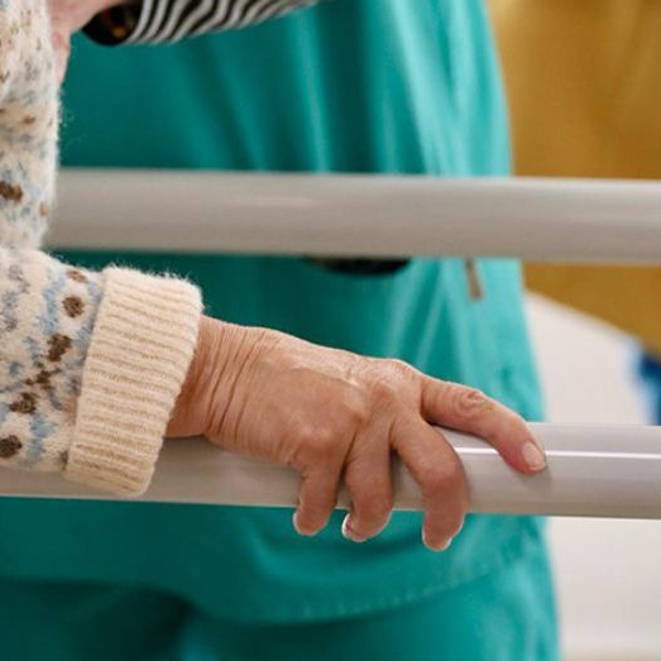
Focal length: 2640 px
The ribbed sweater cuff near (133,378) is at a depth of 4.0ft.
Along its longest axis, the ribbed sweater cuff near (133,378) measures 0.3ft.
